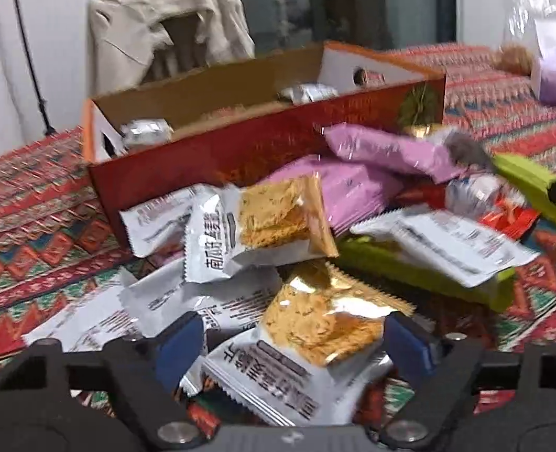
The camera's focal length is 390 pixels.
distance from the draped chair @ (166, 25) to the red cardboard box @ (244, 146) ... 41 inches.
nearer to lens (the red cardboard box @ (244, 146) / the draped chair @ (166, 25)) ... The red cardboard box.
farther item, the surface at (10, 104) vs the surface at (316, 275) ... The surface at (10, 104).
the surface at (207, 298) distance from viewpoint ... 7 inches.
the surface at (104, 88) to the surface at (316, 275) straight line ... 45 inches.
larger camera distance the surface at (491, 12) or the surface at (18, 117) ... The surface at (491, 12).
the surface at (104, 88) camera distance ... 42 inches.
